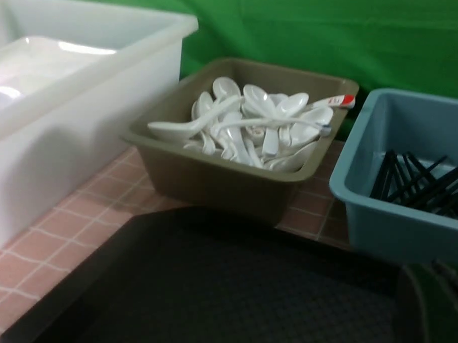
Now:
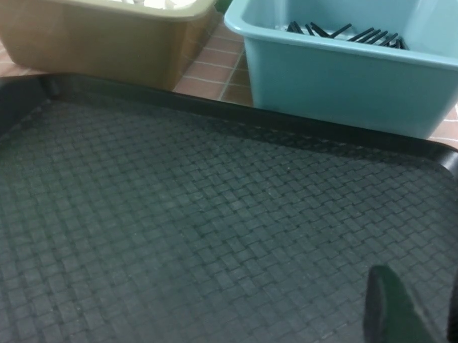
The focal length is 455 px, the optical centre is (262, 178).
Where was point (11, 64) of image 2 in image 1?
[152, 190]
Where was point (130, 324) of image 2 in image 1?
out of view
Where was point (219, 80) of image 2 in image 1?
[320, 212]
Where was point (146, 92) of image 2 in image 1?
[258, 228]
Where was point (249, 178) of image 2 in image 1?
[342, 327]
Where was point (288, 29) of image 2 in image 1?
[385, 158]
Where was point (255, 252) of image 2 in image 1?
out of view
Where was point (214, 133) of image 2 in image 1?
[313, 274]
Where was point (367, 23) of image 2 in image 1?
out of view
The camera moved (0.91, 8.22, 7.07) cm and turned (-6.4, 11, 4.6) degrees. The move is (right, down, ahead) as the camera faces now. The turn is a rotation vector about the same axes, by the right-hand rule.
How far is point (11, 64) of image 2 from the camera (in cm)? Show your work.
In image 1: (152, 190)
Lens distortion: small
With the camera's turn undone = (152, 190) rotated by (6.4, -11, -4.6) degrees = (53, 151)
Shift in y = 151 − 64 = 87 px
Pixels from centre = 151 − 178 = -27 px
Depth = (focal length × move down − pixels from centre × move ahead) ÷ shift = (455 × 8.22 − (-27) × 7.07) ÷ 87 = (3740.1 − (-190.89)) ÷ 87 = 3930.99 ÷ 87 = 45.2 cm
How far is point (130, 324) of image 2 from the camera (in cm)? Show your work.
In image 1: out of view, so can't triangulate
Depth ≈ 23.7 cm
